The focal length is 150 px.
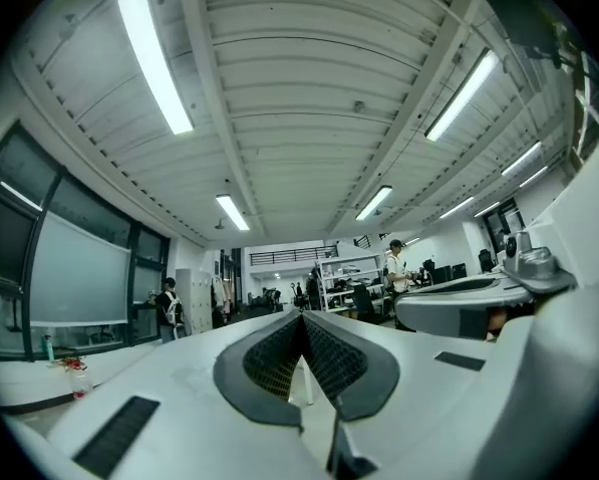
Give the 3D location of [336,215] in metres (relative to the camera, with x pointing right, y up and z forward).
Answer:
(0.909, 0.601, 3.626)

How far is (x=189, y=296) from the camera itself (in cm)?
253.8

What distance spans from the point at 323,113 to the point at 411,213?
409.9 centimetres

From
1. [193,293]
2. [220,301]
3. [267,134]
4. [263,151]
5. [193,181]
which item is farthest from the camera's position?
[220,301]

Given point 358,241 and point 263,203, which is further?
point 358,241

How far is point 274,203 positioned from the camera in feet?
9.26

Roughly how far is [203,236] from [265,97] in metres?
3.82

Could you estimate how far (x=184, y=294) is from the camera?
2534mm

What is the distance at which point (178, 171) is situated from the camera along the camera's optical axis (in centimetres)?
163.8

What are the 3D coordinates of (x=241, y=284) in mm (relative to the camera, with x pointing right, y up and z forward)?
(-2373, -1836, 5852)

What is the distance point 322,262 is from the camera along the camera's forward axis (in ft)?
12.21

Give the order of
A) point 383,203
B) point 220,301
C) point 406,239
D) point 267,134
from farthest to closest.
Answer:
point 406,239 → point 220,301 → point 383,203 → point 267,134

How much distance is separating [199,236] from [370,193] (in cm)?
431.9

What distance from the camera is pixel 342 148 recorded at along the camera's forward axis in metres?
1.76

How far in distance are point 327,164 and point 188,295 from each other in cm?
347.6

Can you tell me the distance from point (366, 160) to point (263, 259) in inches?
203.74

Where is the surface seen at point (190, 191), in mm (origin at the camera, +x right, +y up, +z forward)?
(-1768, 785, 2075)

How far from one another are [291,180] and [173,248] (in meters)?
2.98

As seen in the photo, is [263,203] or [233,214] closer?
[233,214]

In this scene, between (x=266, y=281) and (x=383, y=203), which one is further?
(x=266, y=281)

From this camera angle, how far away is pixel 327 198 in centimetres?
288.2

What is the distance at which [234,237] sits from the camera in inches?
164.30

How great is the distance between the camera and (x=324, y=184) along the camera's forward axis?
8.077 ft
